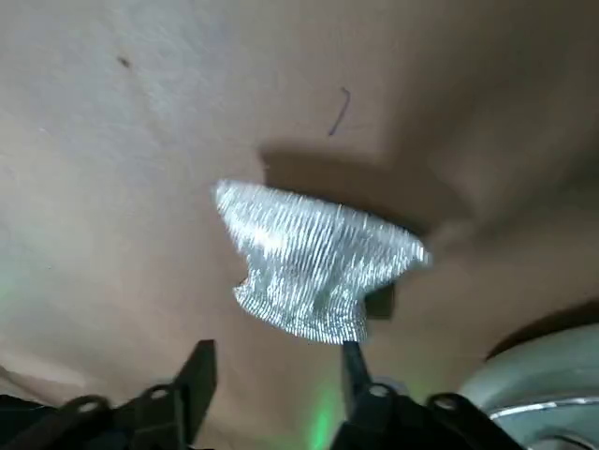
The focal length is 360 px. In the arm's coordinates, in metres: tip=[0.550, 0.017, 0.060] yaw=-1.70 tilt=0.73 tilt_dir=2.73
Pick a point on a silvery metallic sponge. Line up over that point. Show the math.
Silvery metallic sponge: at (313, 259)
Spot straight below the gripper: (297, 296)
Error right in the image ~ 0.007 m
Error up in the image ~ 0.029 m
Image right, in the arm's axes = (cos(yaw), sin(yaw)) = (cos(-1.70), sin(-1.70)) = (-0.129, -0.992)
Image up, in the arm's axes = (-sin(yaw), cos(yaw)) = (0.992, -0.129)
Move = error right * image right + error up * image up = 0.007 * (-0.129, -0.992) + 0.029 * (0.992, -0.129) = (0.028, -0.011) m
New position = tip + move = (0.550, 0.017) + (0.028, -0.011) = (0.578, 0.006) m
Distance to move = sqrt(0.028**2 + (-0.011)**2) = 0.030 m
Already lined up (within 0.02 m)? 0.030 >= 0.02, so no
